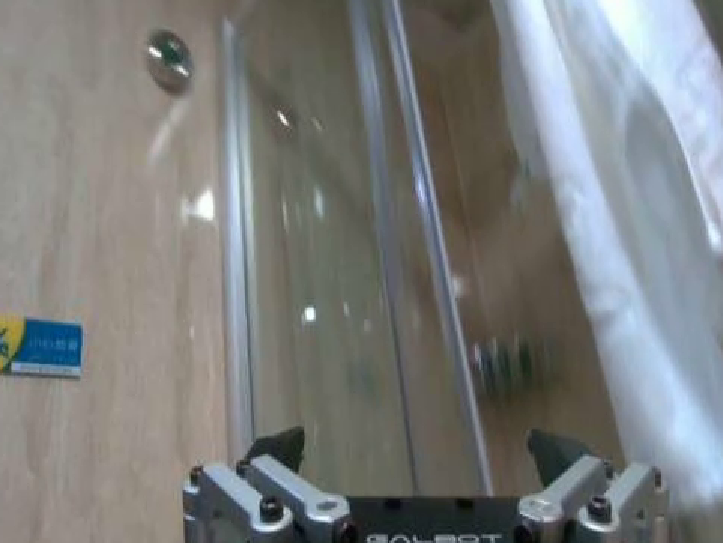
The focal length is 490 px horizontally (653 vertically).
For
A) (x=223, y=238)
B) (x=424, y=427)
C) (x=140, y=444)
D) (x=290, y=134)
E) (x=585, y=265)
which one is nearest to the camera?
(x=585, y=265)

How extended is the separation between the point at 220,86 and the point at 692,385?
0.974 metres

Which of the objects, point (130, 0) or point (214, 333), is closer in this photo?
point (214, 333)

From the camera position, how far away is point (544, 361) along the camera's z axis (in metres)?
1.266

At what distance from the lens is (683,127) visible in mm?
375

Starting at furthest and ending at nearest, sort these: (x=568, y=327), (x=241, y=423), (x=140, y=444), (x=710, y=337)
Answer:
(x=568, y=327) > (x=241, y=423) > (x=140, y=444) > (x=710, y=337)

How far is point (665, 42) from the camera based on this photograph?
15.91 inches

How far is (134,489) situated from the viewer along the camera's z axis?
2.325 feet

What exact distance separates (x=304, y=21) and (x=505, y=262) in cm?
74.6

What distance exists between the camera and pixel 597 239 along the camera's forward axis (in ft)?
1.333

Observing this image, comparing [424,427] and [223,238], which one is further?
[223,238]

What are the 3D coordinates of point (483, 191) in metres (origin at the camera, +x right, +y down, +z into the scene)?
(0.379, -0.184, 1.495)

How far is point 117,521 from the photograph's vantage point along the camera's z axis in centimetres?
68.5

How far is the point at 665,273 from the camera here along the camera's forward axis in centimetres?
36.5

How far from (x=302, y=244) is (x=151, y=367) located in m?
0.318

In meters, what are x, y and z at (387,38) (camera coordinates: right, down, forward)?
(0.040, -0.257, 0.725)

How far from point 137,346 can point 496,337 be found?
91.0 centimetres

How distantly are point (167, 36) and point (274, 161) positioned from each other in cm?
27.1

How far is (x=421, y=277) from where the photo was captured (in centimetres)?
59.6

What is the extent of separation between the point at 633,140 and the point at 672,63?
0.056 m

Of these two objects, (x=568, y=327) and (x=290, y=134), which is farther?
(x=568, y=327)

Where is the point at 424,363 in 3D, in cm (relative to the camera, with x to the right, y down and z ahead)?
(7.5, 8.0, 56.9)

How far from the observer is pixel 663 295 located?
1.184ft
